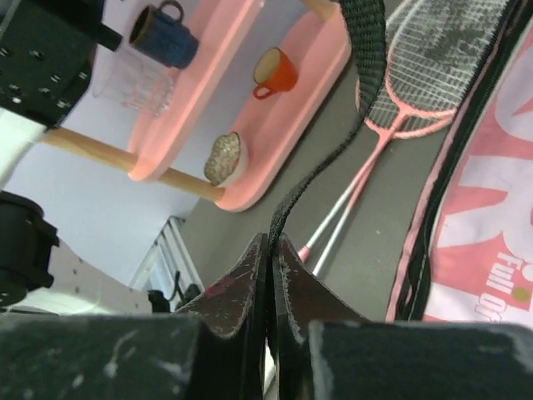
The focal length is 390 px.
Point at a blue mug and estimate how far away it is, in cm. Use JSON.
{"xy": [163, 34], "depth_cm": 52.6}
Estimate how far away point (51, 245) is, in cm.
40.6
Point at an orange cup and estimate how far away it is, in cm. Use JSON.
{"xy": [277, 72], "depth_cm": 61.2}
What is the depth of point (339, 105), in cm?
59.7
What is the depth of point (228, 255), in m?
0.683
